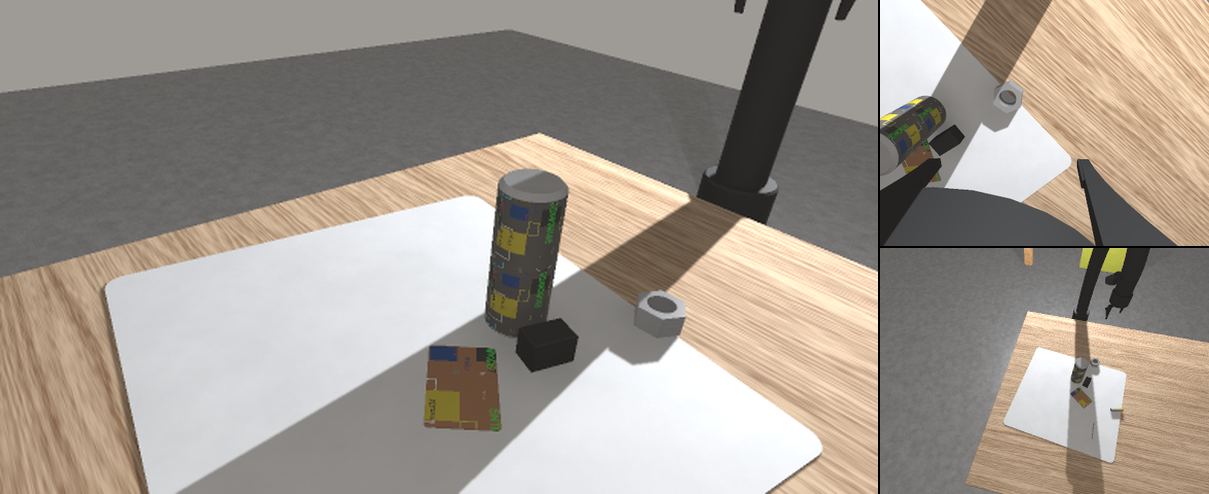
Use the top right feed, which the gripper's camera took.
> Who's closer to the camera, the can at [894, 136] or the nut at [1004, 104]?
The can is in front.
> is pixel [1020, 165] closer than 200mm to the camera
No
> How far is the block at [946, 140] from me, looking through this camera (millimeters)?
It's 360mm away.
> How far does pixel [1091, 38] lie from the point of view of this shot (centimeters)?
33.0cm or so.
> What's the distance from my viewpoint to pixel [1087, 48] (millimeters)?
Close to 336mm.
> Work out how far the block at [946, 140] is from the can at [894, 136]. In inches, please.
Best guess: 4.2in.
